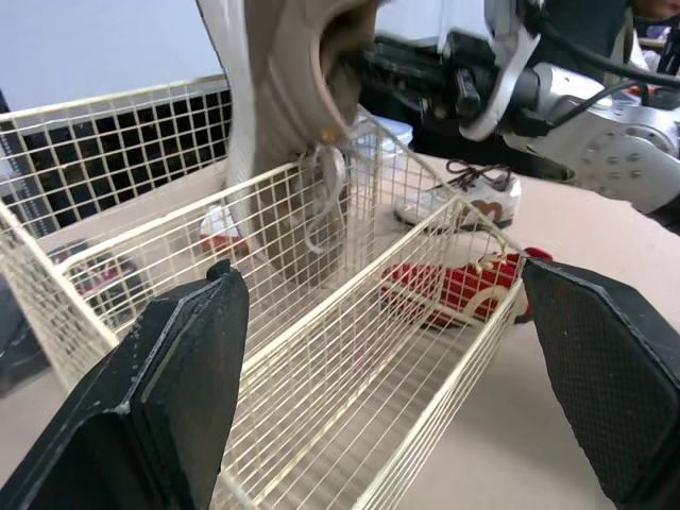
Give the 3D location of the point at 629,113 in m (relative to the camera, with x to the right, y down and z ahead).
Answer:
(0.179, -0.085, 0.259)

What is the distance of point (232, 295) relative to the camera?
3.50 inches

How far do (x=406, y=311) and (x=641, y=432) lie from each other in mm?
342

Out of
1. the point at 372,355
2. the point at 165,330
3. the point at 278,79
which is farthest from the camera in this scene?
the point at 372,355

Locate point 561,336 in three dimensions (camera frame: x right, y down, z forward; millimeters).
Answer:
(44, 17, 84)

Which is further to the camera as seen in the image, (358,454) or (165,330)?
(358,454)

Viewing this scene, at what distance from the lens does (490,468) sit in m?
0.278

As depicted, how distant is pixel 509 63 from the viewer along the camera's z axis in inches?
9.95

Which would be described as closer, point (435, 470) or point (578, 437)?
point (578, 437)

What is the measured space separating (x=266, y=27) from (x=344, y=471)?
0.275 m

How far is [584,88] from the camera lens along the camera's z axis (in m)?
0.267

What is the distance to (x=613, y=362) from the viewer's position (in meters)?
0.067

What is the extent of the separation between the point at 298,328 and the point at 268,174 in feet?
0.418

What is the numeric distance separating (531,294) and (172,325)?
7.8 centimetres

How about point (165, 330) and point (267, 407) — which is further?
point (267, 407)

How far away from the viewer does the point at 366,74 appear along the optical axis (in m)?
0.277

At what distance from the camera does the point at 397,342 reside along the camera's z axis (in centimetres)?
37.4

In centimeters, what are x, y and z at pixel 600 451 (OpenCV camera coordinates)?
(4.5, 3.5, 7.2)

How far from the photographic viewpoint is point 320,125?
0.257 metres

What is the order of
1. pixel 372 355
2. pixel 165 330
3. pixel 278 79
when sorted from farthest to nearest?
pixel 372 355
pixel 278 79
pixel 165 330

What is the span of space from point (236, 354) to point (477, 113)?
231mm

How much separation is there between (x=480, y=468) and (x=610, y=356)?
0.824 feet

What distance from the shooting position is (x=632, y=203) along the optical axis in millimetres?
282
